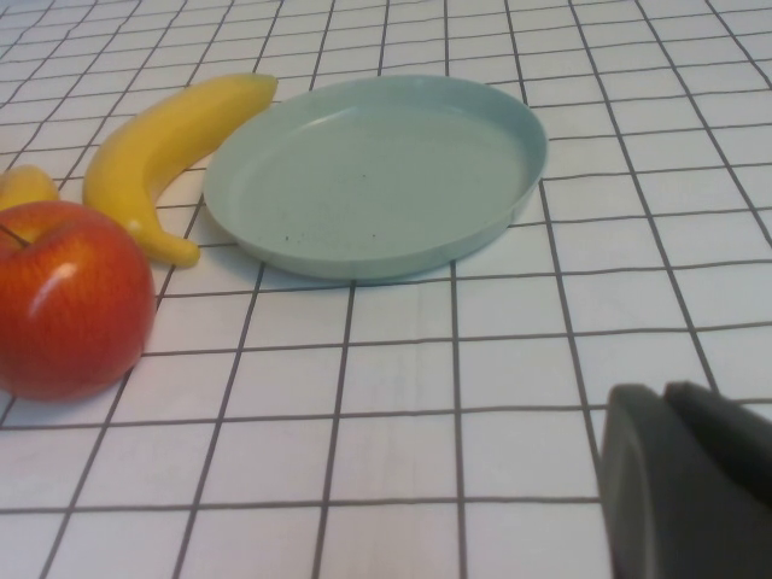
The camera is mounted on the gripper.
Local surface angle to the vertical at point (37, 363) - 5°
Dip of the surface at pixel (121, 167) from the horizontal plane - 16°
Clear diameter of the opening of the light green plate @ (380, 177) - 176 mm
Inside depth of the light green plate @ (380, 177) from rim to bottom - 15 mm
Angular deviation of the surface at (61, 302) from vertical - 29°
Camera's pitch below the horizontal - 41°
